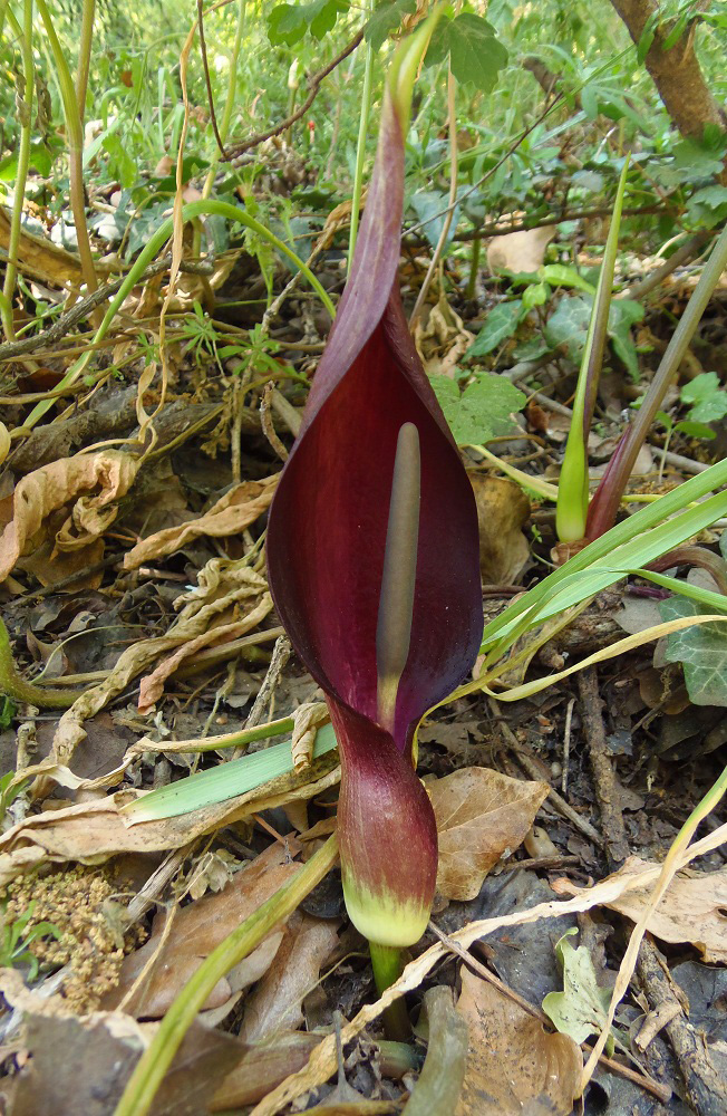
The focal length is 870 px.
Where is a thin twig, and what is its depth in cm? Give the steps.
Position in the image: (543, 1018)
Endpoints: (429, 929), (666, 1100)
Span in pixels = √((666 − 429)² + (1100 − 929)²) = 292 px
True span ≈ 7.1 cm
Distance = focal length × true span / span in pixels = 870 × 7.1 / 292 = 21.2 cm
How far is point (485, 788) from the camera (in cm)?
25.7
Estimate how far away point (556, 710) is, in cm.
29.5
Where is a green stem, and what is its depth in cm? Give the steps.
Position in the image: (151, 257)
Endpoints: (23, 424), (264, 225)
Span in pixels = √((264 − 23)² + (424 − 225)²) = 313 px
True span ≈ 9.2 cm
Distance = focal length × true span / span in pixels = 870 × 9.2 / 313 = 25.6 cm
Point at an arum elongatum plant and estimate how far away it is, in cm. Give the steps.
Position in the image: (380, 563)
Endpoints: (380, 984), (407, 40)
Span in pixels = √((407 − 380)² + (984 − 40)²) = 944 px
True span ≈ 22.5 cm
Distance = focal length × true span / span in pixels = 870 × 22.5 / 944 = 20.7 cm
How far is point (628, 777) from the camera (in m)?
0.280
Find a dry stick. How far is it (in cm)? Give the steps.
Position in the image: (452, 200)
Endpoints: (412, 329), (449, 68)
Span in pixels = √((449 − 412)² + (329 − 68)²) = 264 px
True span ≈ 10.4 cm
Distance = focal length × true span / span in pixels = 870 × 10.4 / 264 = 34.3 cm
